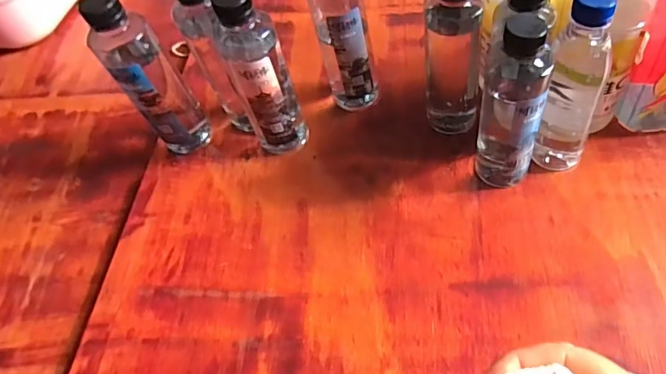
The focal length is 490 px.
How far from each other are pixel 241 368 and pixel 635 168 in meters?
0.417

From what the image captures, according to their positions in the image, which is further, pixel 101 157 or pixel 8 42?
pixel 8 42

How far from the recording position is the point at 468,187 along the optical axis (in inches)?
19.09

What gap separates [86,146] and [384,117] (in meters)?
0.360

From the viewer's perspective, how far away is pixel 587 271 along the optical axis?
1.339 feet

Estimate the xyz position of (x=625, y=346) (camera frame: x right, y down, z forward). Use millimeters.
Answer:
(238, 131, 366)

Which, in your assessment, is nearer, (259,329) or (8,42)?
(259,329)

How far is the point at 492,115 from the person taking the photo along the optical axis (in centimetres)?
41.8

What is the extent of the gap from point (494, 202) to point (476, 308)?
11.4cm

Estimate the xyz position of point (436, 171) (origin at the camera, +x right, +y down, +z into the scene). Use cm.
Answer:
(11.0, -1.6, 50.5)

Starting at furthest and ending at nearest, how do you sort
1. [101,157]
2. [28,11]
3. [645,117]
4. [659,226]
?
[28,11] > [101,157] > [645,117] > [659,226]

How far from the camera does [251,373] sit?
424 mm

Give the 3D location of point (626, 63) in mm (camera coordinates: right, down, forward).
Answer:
(264, -112, 408)

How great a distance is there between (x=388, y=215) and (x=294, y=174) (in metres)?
0.117

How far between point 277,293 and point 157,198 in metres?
0.180

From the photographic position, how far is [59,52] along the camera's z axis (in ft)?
2.549

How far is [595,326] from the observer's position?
0.381 metres

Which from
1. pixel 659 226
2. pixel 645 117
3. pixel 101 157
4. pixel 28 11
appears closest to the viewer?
pixel 659 226

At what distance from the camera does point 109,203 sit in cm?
59.1

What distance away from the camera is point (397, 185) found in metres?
0.506

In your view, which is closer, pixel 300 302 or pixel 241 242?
pixel 300 302

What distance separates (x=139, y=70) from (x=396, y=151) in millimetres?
256

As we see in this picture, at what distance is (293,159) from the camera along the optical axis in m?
0.554
